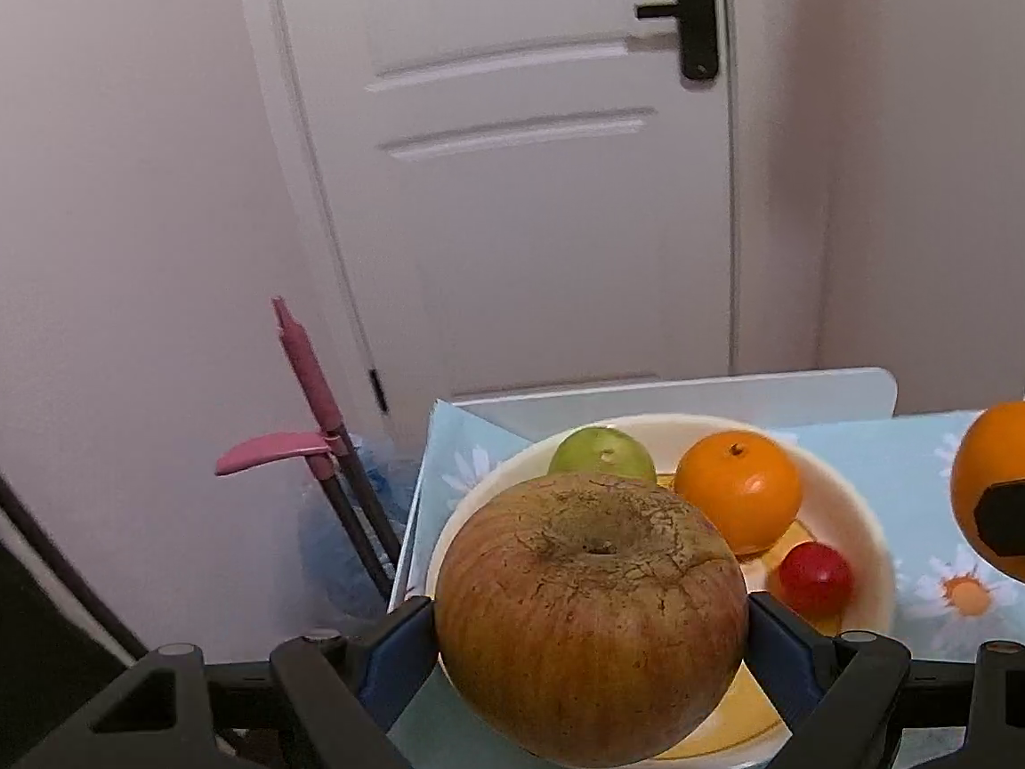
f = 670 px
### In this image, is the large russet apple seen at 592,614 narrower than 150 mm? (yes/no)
Yes

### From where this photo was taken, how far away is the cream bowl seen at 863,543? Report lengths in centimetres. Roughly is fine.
28

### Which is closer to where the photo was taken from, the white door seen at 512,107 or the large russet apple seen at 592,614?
large russet apple

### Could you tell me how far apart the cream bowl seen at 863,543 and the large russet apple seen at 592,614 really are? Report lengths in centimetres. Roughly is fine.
20

